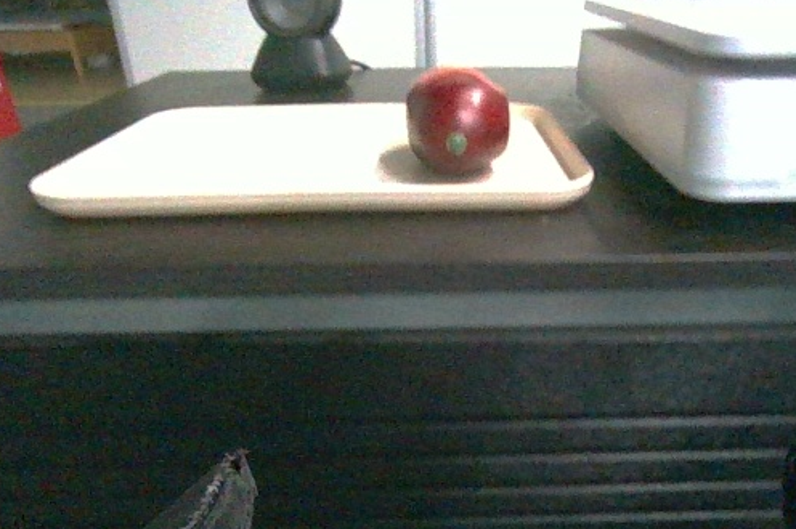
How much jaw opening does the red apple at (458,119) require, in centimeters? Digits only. 5.9
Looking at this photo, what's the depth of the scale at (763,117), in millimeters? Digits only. 281
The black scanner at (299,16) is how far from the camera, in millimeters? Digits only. 646
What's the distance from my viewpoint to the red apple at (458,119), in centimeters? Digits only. 35.3
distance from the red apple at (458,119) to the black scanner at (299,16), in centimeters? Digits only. 39.0
